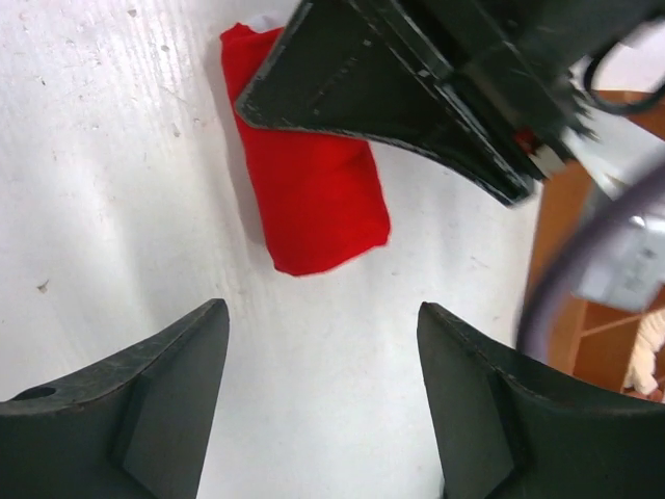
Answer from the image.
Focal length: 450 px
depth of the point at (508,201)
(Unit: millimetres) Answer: Approximately 162mm.
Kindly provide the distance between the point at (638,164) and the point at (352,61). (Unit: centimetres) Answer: Approximately 11.0cm.
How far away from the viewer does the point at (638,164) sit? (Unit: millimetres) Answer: Approximately 163mm.
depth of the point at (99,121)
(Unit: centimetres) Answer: Approximately 19.2cm.
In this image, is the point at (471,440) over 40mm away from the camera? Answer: Yes.
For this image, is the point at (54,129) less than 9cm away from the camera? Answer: No.
